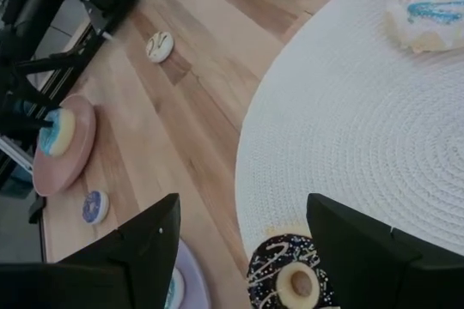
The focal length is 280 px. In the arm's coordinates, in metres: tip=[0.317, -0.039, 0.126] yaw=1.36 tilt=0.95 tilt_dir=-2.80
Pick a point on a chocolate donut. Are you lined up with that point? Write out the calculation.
Chocolate donut: at (290, 276)
Going straight down, the gripper lands at: (338, 241)
Gap right in the picture ~ -0.031 m
Gap up in the picture ~ -0.025 m
Picture right, in the arm's axes = (cos(yaw), sin(yaw)) = (cos(1.36), sin(1.36)) = (0.209, 0.978)
Picture up, in the arm's axes = (-sin(yaw), cos(yaw)) = (-0.978, 0.209)
Move = gap right * picture right + gap up * picture up = -0.031 * (0.209, 0.978) + (-0.025) * (-0.978, 0.209) = (0.018, -0.036) m
New position = tip + move = (0.317, -0.039) + (0.018, -0.036) = (0.335, -0.075) m
Length of the move = sqrt(0.018**2 + (-0.036)**2) = 0.040 m
Lined up (within 0.02 m)? 0.040 >= 0.02, so no
